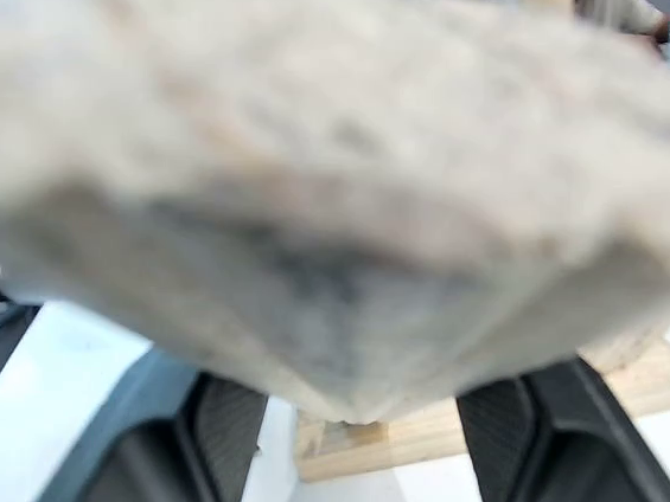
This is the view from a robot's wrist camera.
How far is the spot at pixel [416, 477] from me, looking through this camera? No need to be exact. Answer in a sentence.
From the viewpoint of this photo, the spot at pixel [416, 477] is 8 inches away.
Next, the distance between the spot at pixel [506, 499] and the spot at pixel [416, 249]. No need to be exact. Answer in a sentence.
A string stretched from the spot at pixel [506, 499] to the spot at pixel [416, 249] would measure 2 inches.
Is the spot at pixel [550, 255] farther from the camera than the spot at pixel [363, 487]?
No
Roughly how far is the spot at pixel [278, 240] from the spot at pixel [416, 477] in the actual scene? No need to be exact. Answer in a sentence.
The spot at pixel [416, 477] lies at a distance from the spot at pixel [278, 240] of about 9 inches.
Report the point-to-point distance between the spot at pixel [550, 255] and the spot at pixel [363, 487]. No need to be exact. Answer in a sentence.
The distance separating the spot at pixel [550, 255] and the spot at pixel [363, 487] is roughly 9 inches.
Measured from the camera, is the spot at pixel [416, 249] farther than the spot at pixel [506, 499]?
No
